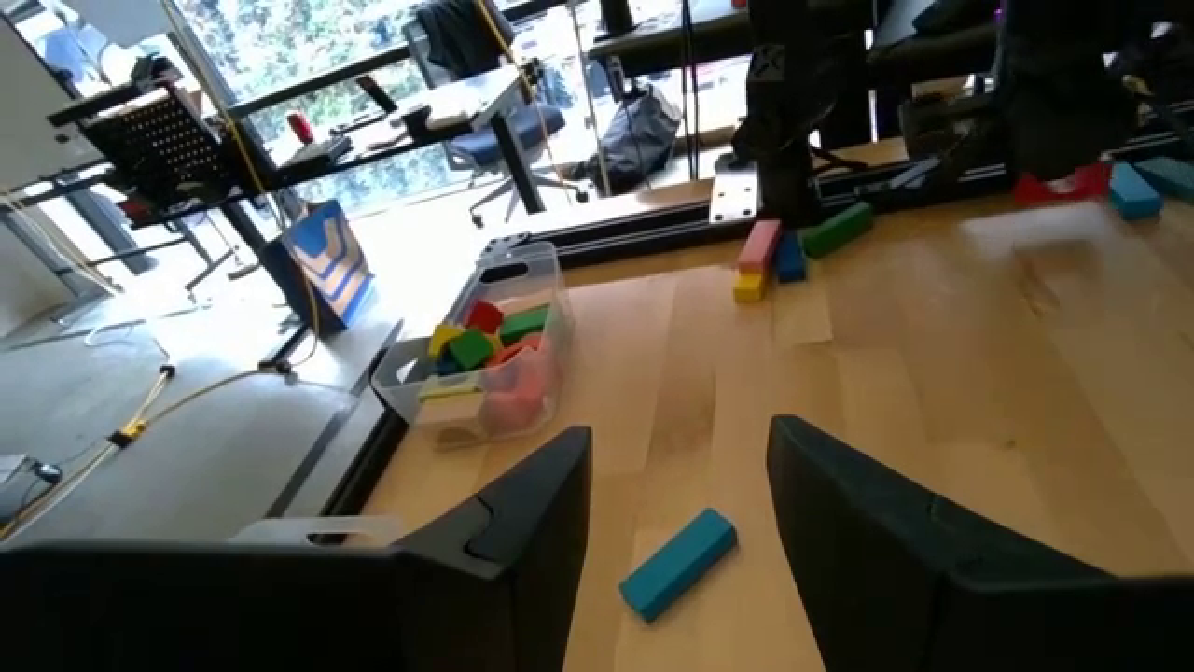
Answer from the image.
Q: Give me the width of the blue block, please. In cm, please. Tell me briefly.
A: My estimate is 2.9 centimeters.
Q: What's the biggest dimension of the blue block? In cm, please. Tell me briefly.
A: Roughly 7.8 centimeters.
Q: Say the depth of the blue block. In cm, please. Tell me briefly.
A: I'd say 35.8 centimeters.
